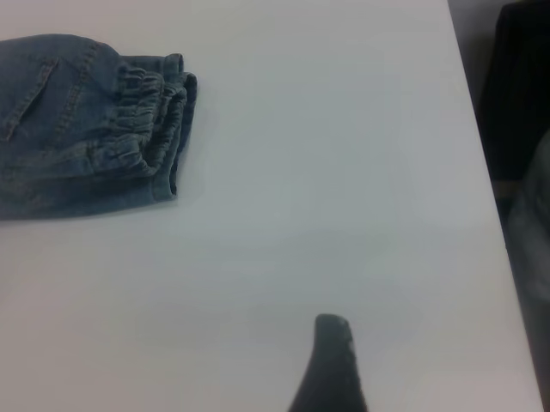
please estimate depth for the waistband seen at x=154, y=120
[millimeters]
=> 503 mm
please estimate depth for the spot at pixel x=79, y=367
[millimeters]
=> 410 mm
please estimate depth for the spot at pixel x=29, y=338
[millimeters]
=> 426 mm
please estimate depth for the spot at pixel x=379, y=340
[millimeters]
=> 411 mm
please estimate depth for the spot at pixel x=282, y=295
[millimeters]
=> 437 mm
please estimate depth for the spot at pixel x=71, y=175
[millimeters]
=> 472 mm
